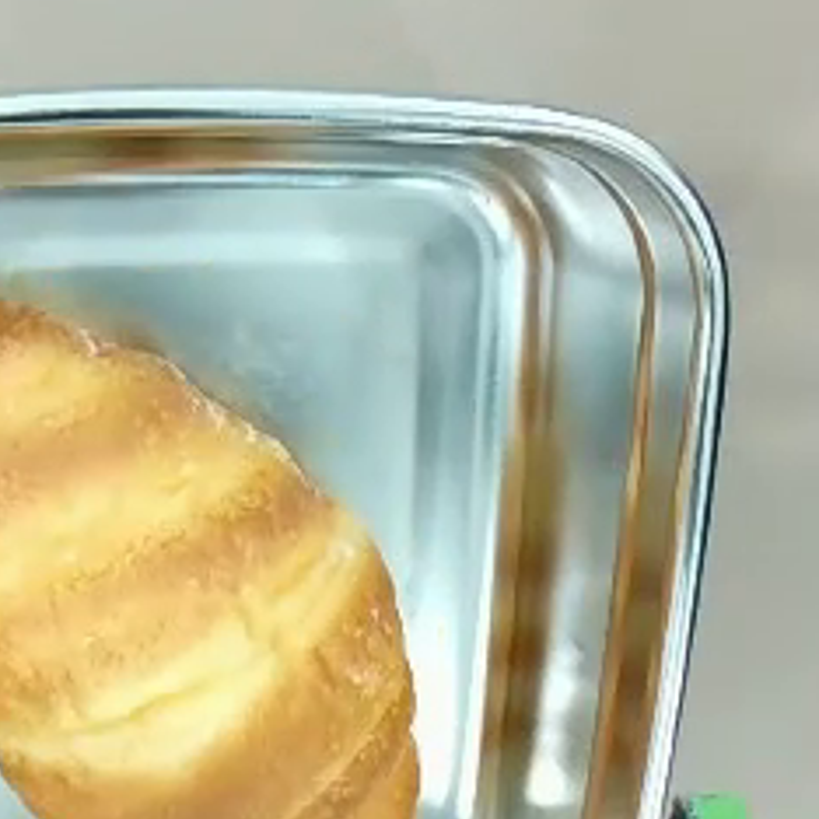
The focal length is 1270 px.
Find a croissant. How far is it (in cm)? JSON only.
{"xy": [152, 624], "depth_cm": 17.5}
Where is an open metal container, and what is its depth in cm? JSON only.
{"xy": [666, 481], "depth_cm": 18.5}
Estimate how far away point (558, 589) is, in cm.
21.6
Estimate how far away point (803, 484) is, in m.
0.245
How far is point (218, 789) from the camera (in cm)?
18.1
